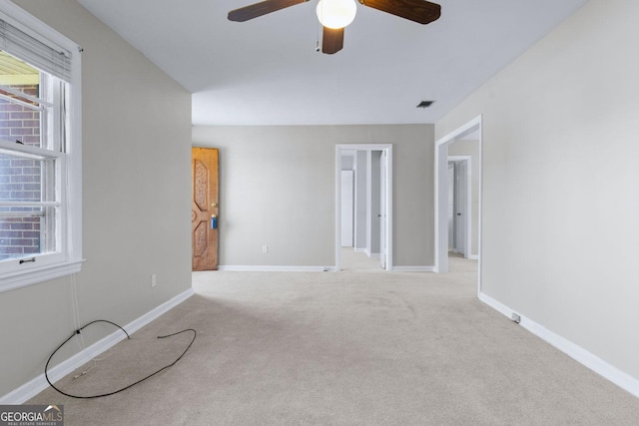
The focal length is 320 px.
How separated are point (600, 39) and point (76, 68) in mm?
3435

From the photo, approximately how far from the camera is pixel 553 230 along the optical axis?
254 centimetres

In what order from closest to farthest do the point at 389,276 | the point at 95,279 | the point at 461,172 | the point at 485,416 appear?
the point at 485,416 < the point at 95,279 < the point at 389,276 < the point at 461,172

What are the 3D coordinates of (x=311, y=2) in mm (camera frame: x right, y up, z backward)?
(-57, 1409, -2172)

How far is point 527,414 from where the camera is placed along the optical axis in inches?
65.5

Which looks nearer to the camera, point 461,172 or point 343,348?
point 343,348

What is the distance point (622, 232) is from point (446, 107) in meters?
3.01

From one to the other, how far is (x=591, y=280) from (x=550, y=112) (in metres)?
1.30

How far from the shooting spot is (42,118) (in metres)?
2.03

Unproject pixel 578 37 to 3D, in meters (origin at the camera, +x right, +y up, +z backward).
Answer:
(1.81, 1.23, -2.27)

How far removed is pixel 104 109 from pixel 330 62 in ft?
6.46

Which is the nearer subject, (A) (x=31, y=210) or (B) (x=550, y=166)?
(A) (x=31, y=210)

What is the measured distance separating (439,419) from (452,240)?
6.92 metres

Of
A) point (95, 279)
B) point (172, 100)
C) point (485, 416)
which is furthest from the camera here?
point (172, 100)

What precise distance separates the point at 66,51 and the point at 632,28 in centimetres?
345

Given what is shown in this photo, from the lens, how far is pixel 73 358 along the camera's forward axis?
2.13 m

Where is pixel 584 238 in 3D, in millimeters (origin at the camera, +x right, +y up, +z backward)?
(1818, -178, -2227)

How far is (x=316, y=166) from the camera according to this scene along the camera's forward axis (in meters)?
5.45

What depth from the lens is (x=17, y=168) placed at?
1879 millimetres

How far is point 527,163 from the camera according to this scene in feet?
9.36

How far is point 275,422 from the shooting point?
160 cm

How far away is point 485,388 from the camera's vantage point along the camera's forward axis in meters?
1.90

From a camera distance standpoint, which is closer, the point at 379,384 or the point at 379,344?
the point at 379,384
